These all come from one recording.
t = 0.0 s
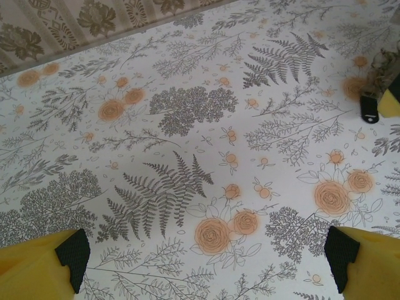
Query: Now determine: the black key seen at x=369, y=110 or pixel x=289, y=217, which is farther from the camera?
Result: black key seen at x=369, y=110
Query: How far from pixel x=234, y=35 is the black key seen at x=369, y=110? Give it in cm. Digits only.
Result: 24.4
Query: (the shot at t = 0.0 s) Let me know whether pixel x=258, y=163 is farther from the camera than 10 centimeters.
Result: yep
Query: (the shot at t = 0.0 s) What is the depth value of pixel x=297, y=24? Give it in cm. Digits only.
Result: 42.0
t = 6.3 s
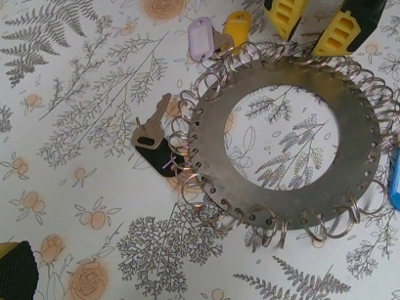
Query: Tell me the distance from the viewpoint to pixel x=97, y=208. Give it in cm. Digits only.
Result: 29.1
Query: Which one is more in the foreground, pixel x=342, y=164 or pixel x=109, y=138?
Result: pixel x=342, y=164
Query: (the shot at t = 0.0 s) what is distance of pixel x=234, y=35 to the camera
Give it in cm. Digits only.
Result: 42.1
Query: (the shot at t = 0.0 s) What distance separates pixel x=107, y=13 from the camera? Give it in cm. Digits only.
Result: 44.4
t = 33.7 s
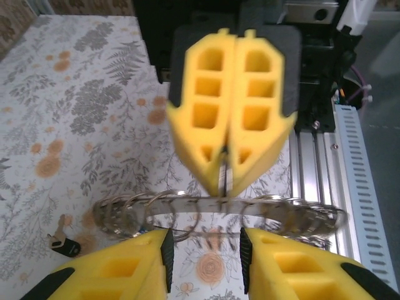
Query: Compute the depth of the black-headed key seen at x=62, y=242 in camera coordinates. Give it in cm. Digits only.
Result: 36.7
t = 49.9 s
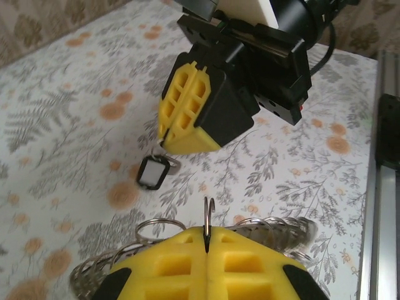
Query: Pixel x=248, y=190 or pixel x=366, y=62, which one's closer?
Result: pixel x=248, y=190
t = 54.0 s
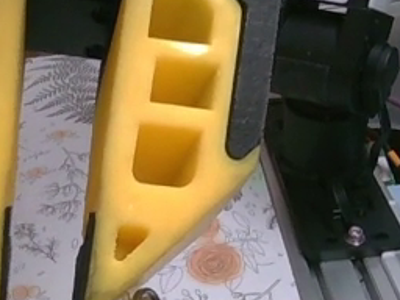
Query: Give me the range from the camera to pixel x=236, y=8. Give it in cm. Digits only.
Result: 10.5
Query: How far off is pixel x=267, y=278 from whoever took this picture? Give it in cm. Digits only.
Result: 42.3
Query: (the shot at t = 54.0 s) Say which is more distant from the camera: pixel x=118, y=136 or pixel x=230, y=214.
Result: pixel x=230, y=214
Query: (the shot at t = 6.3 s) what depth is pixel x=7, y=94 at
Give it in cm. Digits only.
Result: 35.4
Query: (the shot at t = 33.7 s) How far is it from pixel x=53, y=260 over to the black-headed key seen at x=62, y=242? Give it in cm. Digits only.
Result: 2.6
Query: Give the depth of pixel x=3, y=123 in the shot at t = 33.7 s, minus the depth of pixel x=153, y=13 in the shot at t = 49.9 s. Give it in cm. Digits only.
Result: -18.6
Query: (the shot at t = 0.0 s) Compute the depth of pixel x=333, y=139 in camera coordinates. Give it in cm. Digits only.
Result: 31.8
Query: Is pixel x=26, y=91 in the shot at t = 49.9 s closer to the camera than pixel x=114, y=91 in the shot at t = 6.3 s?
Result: nope
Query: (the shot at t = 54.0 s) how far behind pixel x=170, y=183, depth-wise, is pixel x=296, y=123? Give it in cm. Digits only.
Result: 34.8
